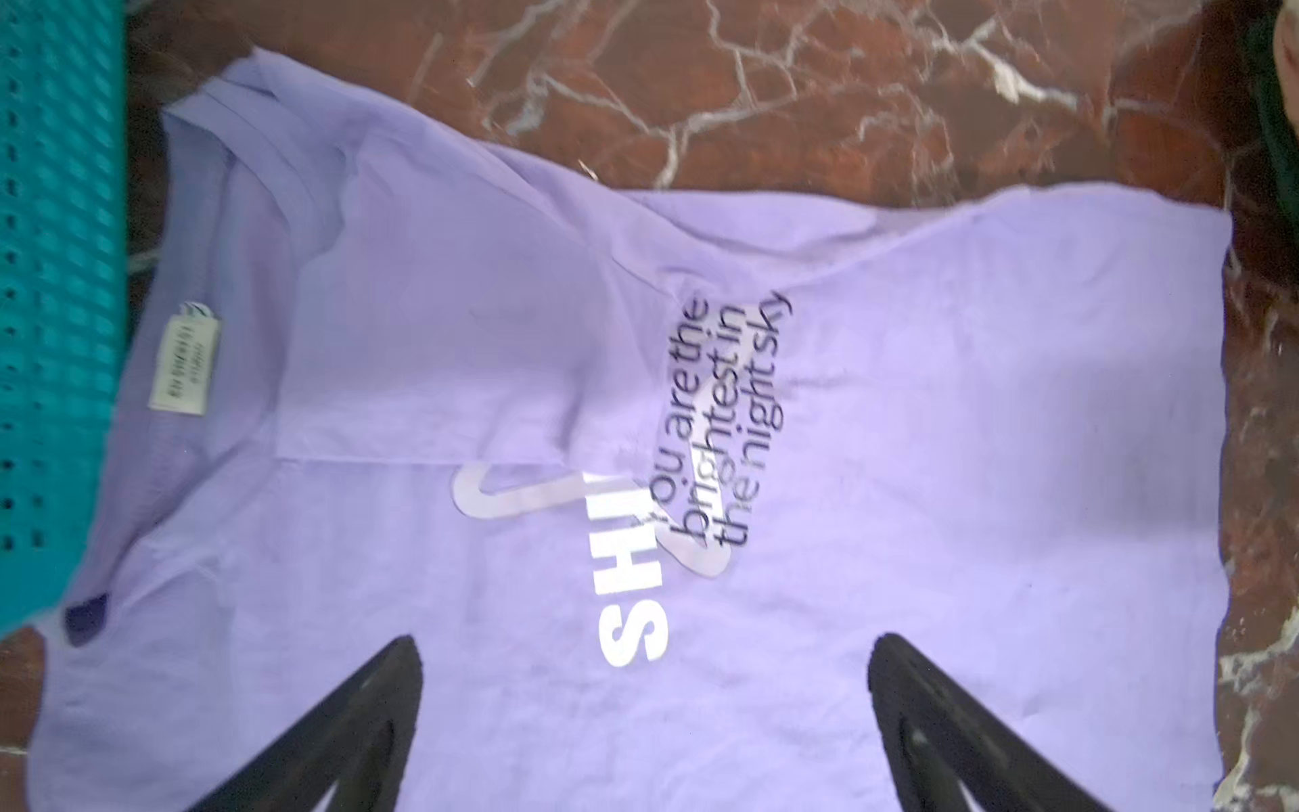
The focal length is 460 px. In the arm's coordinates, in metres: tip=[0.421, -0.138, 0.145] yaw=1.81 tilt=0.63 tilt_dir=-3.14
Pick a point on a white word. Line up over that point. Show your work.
White word: at (611, 578)
Where the gripper would land: (598, 557)
Offset right in the image ≈ 0.007 m
Offset up in the image ≈ -0.010 m
Image right, in the arm's axes = (cos(yaw), sin(yaw)) = (cos(1.81), sin(1.81)) = (-0.237, 0.972)
Image up, in the arm's axes = (-sin(yaw), cos(yaw)) = (-0.972, -0.237)
Move = offset right · image right + offset up · image up = 0.007 · (-0.237, 0.972) + (-0.010) · (-0.972, -0.237) = (0.008, 0.009) m
Goal = tip + move = (0.421, -0.138) + (0.008, 0.009) = (0.429, -0.129) m
Distance to move = √(0.008² + 0.009²) = 0.012 m
Lined up before the move (within 0.02 m)? 0.012 < 0.02, so yes
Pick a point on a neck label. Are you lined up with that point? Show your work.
Neck label: at (185, 366)
Where the gripper would land: (598, 557)
Offset right in the image ≈ -0.182 m
Offset up in the image ≈ 0.082 m
Image right, in the arm's axes = (cos(yaw), sin(yaw)) = (cos(1.81), sin(1.81)) = (-0.237, 0.972)
Image up, in the arm's axes = (-sin(yaw), cos(yaw)) = (-0.972, -0.237)
Move = offset right · image right + offset up · image up = -0.182 · (-0.237, 0.972) + 0.082 · (-0.972, -0.237) = (-0.037, -0.196) m
Goal = tip + move = (0.421, -0.138) + (-0.037, -0.196) = (0.384, -0.334) m
Distance to move = √((-0.037)² + (-0.196)²) = 0.199 m
Lined up (within 0.02 m)? 0.199 ≥ 0.02, so no
